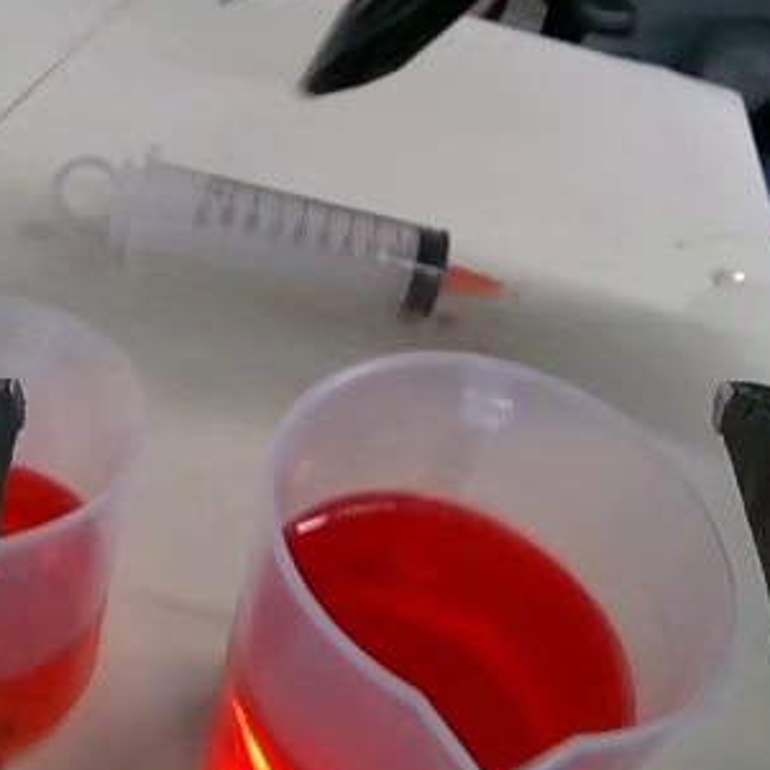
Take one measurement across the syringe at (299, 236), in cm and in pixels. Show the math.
Real span ≈ 17.4 cm
Edge pixels: (55, 190), (467, 269)
Span in pixels = √((467 - 55)² + (269 - 190)²) = 420 px
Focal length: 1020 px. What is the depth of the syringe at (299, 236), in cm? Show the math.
Distance = focal length · real span / span in pixels = 1020 · 17.4 / 420 = 42.3 cm
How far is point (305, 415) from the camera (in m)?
0.207
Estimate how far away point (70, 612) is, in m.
0.224
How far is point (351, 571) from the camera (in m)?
0.239
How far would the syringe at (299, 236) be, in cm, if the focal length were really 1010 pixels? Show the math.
Distance = focal length · real span / span in pixels = 1010 · 17.4 / 420 = 41.8 cm
